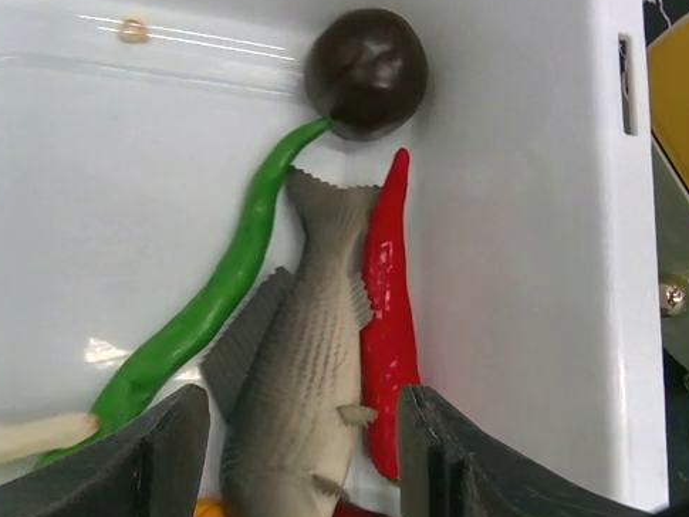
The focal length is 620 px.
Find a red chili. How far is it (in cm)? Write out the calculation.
Position in the image: (385, 340)
Opposite edges: (381, 189), (396, 480)
Span in pixels = √((396 - 381)² + (480 - 189)²) = 291 px
Physical span ≈ 14.4 cm
Distance from the camera = focal length · physical span / span in pixels = 620 · 14.4 / 291 = 30.7 cm
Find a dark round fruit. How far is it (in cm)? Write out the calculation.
Position in the image: (365, 64)
Opposite edges: (325, 116), (413, 28)
Span in pixels = √((413 - 325)² + (116 - 28)²) = 124 px
Physical span ≈ 5.9 cm
Distance from the camera = focal length · physical span / span in pixels = 620 · 5.9 / 124 = 29.5 cm
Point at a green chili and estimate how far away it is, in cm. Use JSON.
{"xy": [185, 334], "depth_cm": 28.7}
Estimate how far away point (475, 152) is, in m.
0.284
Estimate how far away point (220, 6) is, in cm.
31.4
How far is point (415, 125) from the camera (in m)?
0.334
